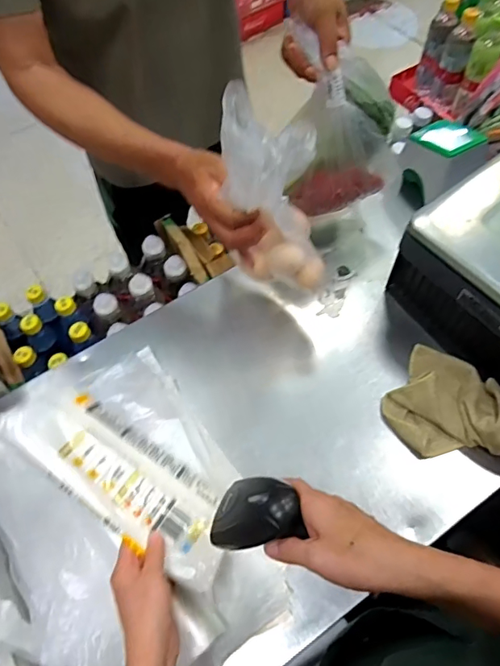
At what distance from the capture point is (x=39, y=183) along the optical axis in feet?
6.39

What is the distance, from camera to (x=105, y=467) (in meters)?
0.53

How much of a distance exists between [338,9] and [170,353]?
510mm

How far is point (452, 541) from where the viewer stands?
44.01 inches

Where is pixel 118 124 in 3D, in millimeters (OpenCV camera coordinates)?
(-174, -275, 636)

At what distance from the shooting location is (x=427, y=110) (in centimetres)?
108.3

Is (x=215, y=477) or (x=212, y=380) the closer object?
(x=215, y=477)

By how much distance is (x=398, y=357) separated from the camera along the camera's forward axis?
2.374 ft

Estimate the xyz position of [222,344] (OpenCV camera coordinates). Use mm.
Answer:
(-45, 18, 769)

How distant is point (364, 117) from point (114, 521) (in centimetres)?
59.9

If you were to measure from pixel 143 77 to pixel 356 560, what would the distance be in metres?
0.79

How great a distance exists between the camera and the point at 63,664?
515 mm

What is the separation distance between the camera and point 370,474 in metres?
0.65

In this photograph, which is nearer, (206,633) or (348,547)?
(348,547)

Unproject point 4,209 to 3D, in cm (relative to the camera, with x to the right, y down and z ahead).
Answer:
(-105.7, -53.1, 207.6)

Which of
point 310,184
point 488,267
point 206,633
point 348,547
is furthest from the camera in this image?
point 310,184

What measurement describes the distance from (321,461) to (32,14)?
699 millimetres

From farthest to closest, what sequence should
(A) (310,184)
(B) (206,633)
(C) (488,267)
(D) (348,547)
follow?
(A) (310,184) → (C) (488,267) → (B) (206,633) → (D) (348,547)

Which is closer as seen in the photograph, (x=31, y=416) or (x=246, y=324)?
(x=31, y=416)

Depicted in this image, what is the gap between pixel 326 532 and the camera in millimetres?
372

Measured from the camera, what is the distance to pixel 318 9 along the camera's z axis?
1.890ft

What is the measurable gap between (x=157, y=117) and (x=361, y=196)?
15.58 inches

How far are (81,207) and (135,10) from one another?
124.6cm
